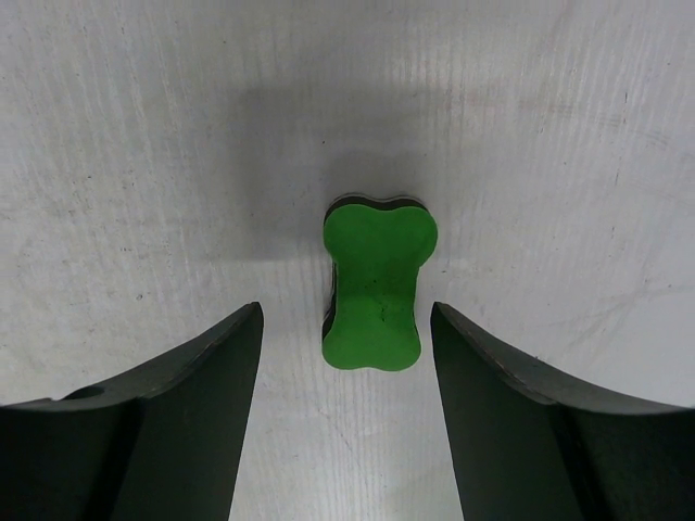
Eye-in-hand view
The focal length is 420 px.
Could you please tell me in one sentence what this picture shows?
A green, bone-shaped object with a dark underside lies on a pale, scuffed surface between two dark gripper fingers.
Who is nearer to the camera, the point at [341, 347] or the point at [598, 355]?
the point at [341, 347]
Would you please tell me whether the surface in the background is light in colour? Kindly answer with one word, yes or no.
Yes
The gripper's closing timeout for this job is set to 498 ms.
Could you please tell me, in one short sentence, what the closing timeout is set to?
The closing timeout is set to 498 ms.
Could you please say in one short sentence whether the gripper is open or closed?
The gripper is open.
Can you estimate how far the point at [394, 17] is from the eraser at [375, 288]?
9.2cm
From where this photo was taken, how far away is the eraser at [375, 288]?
15.9cm
